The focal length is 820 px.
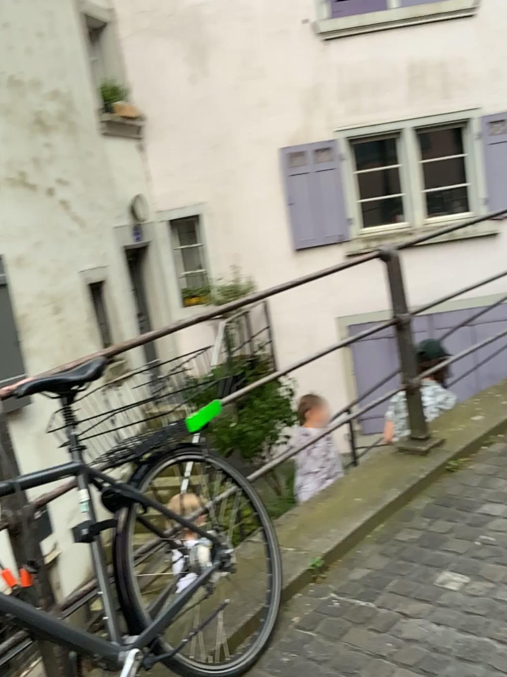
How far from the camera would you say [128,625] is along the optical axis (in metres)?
2.22

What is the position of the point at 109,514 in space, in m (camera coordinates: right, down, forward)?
(-0.39, 0.48, 2.25)

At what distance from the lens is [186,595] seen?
2325mm

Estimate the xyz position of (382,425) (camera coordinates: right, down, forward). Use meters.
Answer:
(0.68, 0.46, 4.31)

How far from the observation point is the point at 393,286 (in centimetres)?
363

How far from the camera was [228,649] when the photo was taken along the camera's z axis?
247cm

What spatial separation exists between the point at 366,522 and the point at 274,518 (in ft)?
1.20

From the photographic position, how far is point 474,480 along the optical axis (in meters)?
3.41

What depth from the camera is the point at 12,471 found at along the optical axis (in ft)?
6.88

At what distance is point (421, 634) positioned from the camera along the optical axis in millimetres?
2422

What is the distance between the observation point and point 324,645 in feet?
8.03

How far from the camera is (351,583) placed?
9.05 feet

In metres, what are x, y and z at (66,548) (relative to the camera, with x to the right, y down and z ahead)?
(-0.51, 0.58, 2.28)
